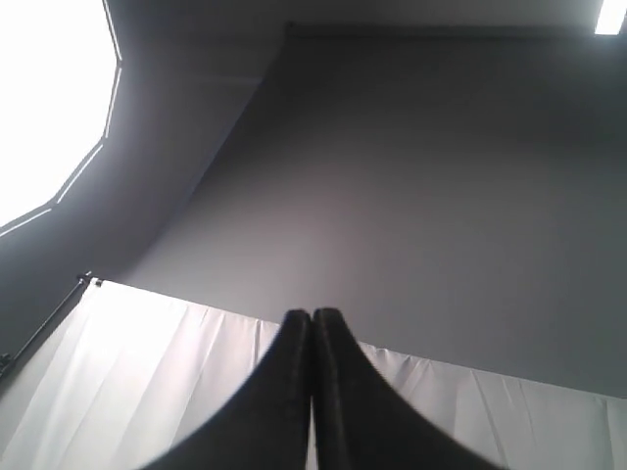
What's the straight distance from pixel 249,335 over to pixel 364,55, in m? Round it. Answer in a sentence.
The Euclidean distance from pixel 249,335 to pixel 364,55 measures 1.51 metres.
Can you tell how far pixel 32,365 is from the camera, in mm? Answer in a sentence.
The z-distance from the camera to pixel 32,365 is 1286 millimetres.
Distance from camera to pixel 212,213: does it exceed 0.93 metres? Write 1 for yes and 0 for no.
1
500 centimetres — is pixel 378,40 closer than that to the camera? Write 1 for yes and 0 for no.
1
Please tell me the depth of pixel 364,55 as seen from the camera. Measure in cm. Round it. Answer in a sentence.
In camera coordinates, pixel 364,55 has a depth of 222 centimetres.
